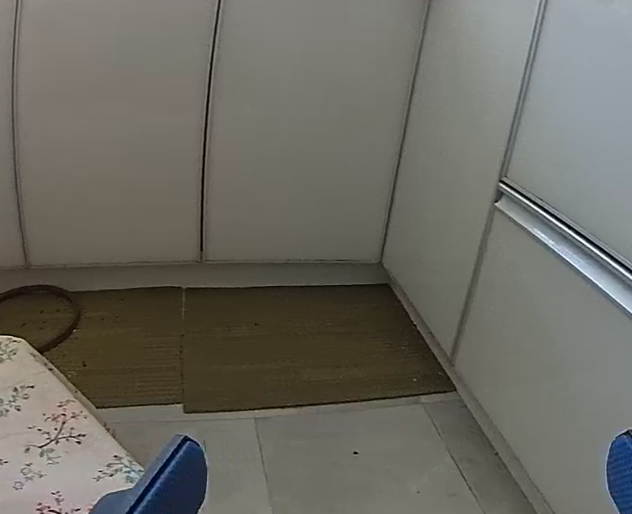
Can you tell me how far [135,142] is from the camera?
0.91 m

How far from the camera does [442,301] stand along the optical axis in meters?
0.84

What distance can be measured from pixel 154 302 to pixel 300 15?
65.3 centimetres

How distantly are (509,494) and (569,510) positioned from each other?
0.17 metres

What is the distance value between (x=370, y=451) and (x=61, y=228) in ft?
2.47

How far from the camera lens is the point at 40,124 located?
850mm

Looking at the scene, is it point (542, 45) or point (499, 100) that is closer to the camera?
point (542, 45)

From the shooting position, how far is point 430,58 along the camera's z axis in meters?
0.89

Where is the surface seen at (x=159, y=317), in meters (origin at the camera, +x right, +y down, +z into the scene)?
(-0.330, 0.118, 1.005)

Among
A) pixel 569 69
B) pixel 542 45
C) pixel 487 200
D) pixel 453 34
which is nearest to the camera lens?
pixel 569 69

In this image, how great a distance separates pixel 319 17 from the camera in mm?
876

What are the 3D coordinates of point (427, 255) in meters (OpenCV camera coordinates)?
(0.203, -0.004, 0.904)

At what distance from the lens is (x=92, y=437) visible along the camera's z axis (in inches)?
15.49

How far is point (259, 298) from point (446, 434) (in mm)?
514

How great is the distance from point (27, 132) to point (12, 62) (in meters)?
0.15

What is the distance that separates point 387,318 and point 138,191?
0.59 meters

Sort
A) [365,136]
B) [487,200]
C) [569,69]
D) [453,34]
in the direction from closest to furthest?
[569,69] → [487,200] → [453,34] → [365,136]

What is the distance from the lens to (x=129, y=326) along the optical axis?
966 mm

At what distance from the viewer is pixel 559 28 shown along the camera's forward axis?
0.53 m

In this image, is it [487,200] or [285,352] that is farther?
[285,352]

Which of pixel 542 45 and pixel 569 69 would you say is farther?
pixel 542 45

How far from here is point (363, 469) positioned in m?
0.69

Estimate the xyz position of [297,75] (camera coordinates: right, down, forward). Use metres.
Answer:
(-0.045, -0.348, 0.920)
